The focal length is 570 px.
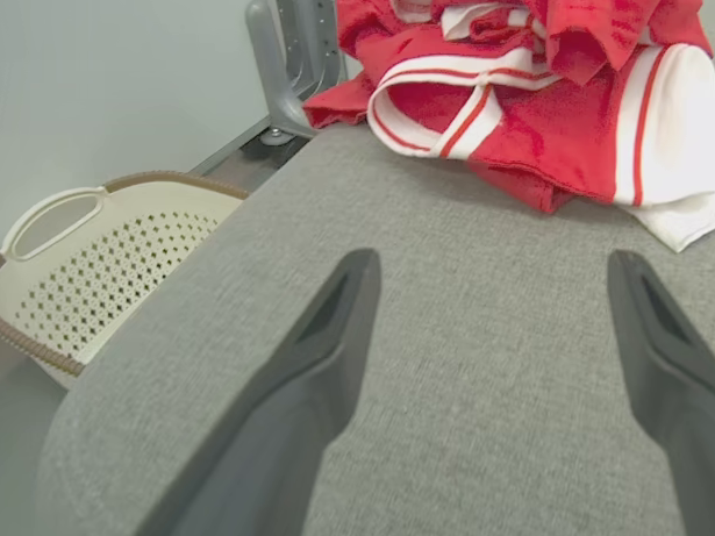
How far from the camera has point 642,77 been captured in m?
0.253

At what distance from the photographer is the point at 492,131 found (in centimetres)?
24.5

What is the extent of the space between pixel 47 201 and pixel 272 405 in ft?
2.144

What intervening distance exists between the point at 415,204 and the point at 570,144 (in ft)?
0.250

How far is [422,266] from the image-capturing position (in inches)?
9.26

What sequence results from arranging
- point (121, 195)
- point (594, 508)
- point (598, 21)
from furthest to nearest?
point (121, 195) → point (598, 21) → point (594, 508)

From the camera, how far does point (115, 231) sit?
0.686 metres

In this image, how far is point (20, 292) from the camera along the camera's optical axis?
25.18 inches

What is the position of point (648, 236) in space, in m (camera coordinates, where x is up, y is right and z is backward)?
(0.013, 0.123, -0.223)

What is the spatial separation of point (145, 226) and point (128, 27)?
22.2 centimetres

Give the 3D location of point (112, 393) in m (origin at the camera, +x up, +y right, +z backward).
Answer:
(-0.046, -0.089, -0.234)

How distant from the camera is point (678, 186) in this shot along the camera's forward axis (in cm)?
21.8

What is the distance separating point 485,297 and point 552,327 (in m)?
0.029

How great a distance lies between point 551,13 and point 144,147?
63.0cm

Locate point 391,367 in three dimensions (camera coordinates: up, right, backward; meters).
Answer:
(-0.036, 0.012, -0.206)

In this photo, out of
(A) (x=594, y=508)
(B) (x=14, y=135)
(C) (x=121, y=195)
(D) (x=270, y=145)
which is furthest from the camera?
(D) (x=270, y=145)

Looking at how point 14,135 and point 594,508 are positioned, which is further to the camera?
point 14,135

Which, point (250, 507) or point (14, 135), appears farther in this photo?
point (14, 135)

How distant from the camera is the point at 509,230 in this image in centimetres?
24.0

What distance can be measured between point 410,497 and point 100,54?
2.080ft

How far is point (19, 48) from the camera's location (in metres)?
0.584

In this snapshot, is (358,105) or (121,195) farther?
(121,195)

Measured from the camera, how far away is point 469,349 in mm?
205
